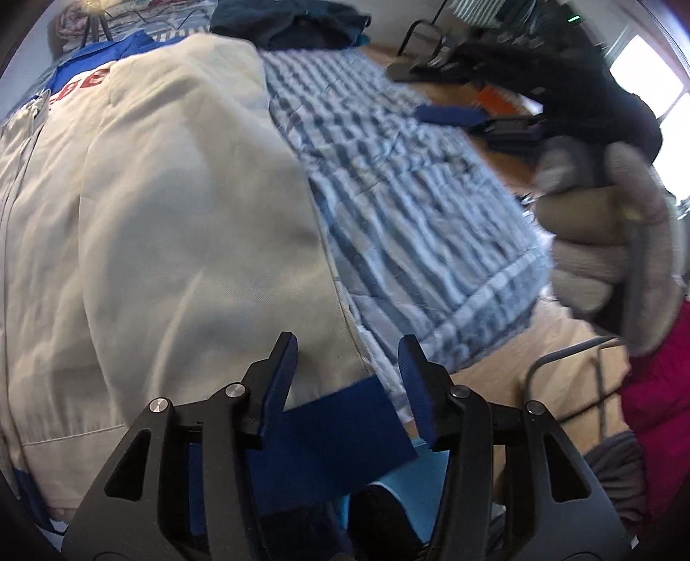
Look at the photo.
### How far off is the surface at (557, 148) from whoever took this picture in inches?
4.6 in

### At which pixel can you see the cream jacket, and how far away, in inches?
(173, 225), 4.6 in

